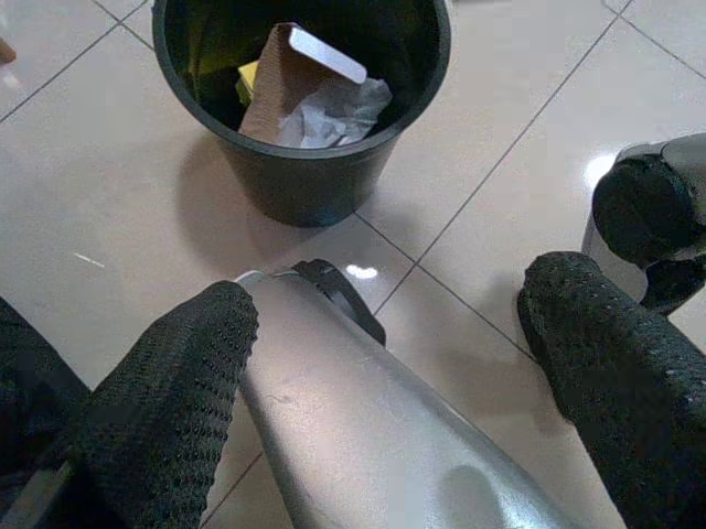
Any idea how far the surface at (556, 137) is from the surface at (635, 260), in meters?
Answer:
Best guess: 0.393 m.
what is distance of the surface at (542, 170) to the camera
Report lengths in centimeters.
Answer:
It's roughly 66.4 cm from the lens.
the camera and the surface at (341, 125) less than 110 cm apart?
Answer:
Yes.
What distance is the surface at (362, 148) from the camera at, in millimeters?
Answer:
The surface at (362, 148) sits about 359 mm away.
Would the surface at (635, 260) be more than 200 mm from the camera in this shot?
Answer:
Yes.
